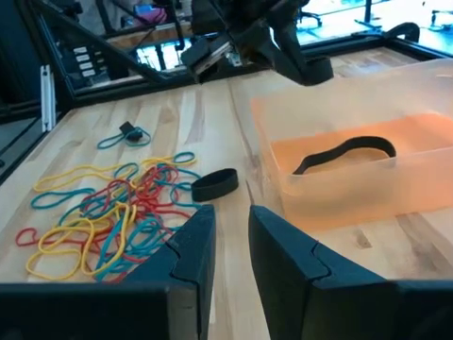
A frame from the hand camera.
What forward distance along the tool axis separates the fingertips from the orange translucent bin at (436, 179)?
approximately 13 centimetres
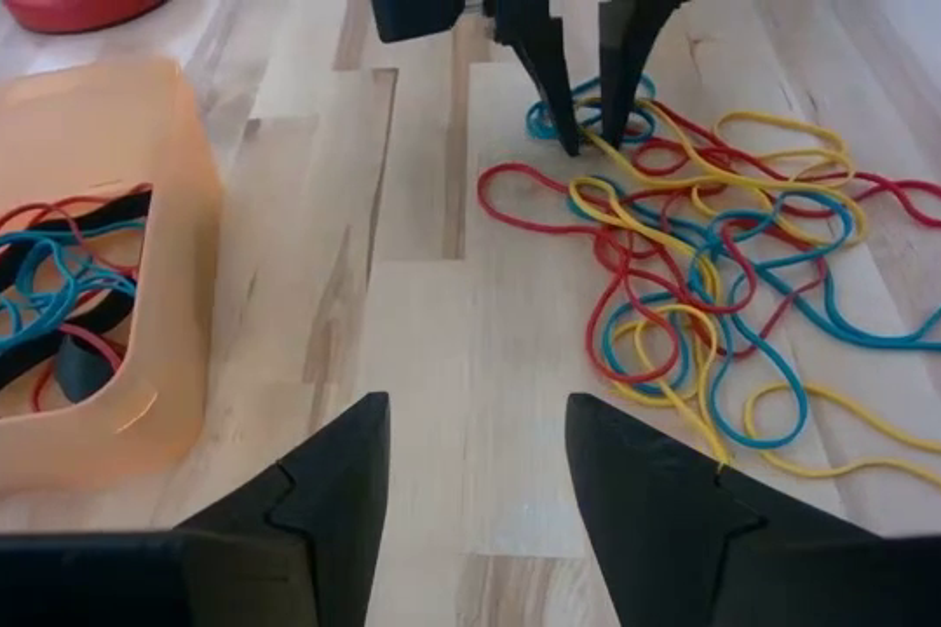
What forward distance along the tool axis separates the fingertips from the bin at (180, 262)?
approximately 12 centimetres
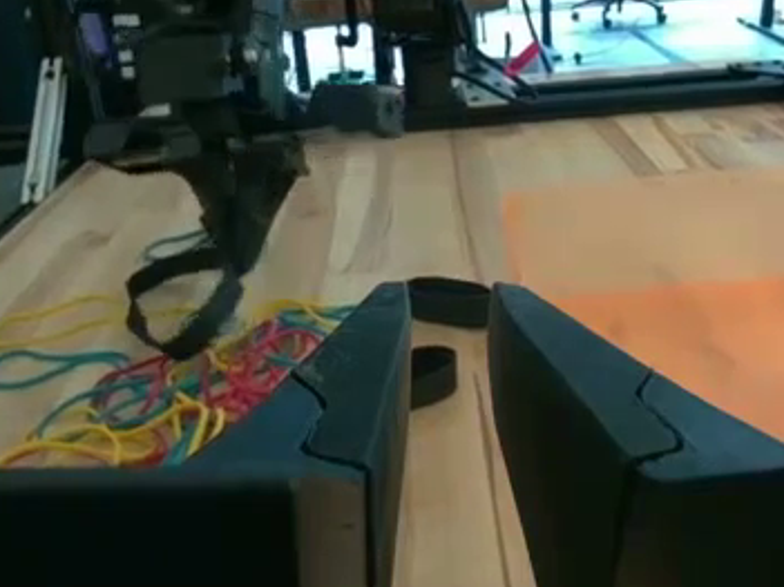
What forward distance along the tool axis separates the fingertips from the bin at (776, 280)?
approximately 29 centimetres
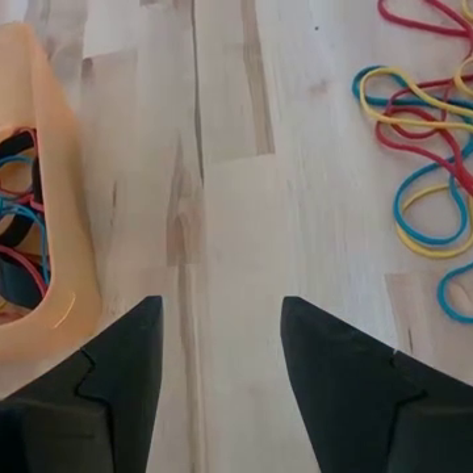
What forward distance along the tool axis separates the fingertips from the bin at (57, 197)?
approximately 11 centimetres
